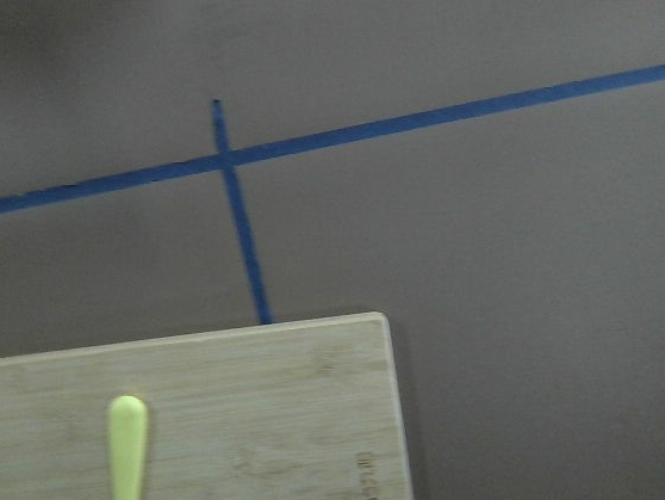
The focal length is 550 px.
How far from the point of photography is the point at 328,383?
360 millimetres

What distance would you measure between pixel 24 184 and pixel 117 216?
6.4 centimetres

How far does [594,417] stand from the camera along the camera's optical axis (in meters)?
0.386

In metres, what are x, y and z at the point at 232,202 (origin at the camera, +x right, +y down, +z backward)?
(-0.066, -0.032, -0.369)

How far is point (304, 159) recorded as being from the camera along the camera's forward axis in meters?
0.370

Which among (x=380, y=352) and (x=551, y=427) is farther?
(x=551, y=427)

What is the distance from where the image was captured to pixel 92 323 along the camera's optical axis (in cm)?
37.0

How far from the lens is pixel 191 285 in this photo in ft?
1.232

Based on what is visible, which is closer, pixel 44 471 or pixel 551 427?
pixel 44 471

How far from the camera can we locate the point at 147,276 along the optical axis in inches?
14.81

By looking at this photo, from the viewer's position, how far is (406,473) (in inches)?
14.25

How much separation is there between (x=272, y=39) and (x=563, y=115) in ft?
0.660

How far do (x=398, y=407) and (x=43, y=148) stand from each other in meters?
0.287

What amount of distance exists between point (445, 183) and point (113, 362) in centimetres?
24.8

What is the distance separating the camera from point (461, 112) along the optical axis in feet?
1.221

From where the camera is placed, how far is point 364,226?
0.374 meters

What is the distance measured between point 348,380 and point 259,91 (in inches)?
7.82

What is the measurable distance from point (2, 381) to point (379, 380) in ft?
0.801

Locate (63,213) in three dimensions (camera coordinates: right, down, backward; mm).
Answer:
(-177, -24, -365)

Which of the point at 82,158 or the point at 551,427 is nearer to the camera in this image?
the point at 82,158

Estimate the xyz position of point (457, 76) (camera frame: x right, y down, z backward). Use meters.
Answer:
(0.084, -0.116, -0.371)
